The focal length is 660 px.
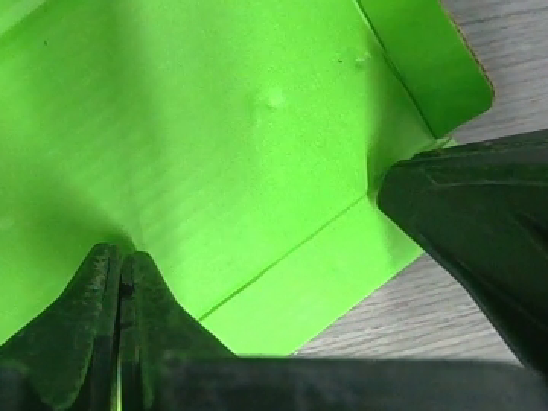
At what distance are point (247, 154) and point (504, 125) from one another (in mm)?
68

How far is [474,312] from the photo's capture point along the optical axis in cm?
19.1

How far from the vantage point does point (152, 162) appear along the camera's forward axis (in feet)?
0.470

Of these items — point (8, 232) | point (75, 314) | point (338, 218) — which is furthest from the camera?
point (338, 218)

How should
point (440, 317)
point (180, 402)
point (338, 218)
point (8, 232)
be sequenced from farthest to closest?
point (440, 317) > point (338, 218) > point (8, 232) > point (180, 402)

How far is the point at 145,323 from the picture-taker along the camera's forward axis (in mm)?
95

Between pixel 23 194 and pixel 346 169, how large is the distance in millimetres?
75

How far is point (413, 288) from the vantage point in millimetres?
182

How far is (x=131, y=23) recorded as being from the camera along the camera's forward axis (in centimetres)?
13.4

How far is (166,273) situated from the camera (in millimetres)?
151

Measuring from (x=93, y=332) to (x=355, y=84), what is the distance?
9.1 cm

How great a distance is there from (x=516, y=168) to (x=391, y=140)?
0.043m

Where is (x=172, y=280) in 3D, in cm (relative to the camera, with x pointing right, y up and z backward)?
(-2.4, -1.8, -15.2)

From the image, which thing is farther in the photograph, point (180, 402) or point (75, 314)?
point (75, 314)

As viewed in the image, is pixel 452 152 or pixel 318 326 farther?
pixel 318 326

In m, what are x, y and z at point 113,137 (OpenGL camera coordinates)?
(-0.035, 0.015, -0.139)

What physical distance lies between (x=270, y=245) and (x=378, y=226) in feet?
0.092

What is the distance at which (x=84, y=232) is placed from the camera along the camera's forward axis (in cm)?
14.1

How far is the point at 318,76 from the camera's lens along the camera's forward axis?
0.153m

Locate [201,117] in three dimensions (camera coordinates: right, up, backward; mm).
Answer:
(-16, 19, -145)

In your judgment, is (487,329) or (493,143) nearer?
(493,143)

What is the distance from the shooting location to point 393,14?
15.4cm

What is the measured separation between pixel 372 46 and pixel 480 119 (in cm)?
3.7
